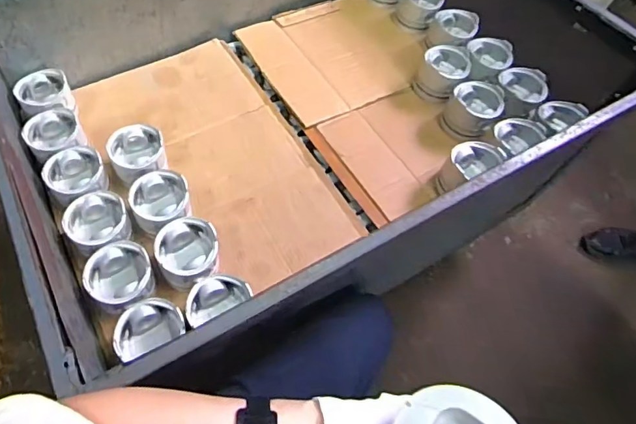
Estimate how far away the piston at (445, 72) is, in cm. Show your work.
Edges: (416, 72), (470, 72)
Physical size ≈ 12.7 cm
Apparent size = 470 - 416 = 54 px
Focal length ≈ 470 px
Depth = focal length * physical size / apparent size = 470 * 12.7 / 54 = 110.5 cm
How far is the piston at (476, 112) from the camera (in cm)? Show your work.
Edges: (440, 113), (504, 113)
Physical size ≈ 14.0 cm
Apparent size = 504 - 440 = 64 px
Depth = focal length * physical size / apparent size = 470 * 14.0 / 64 = 102.8 cm
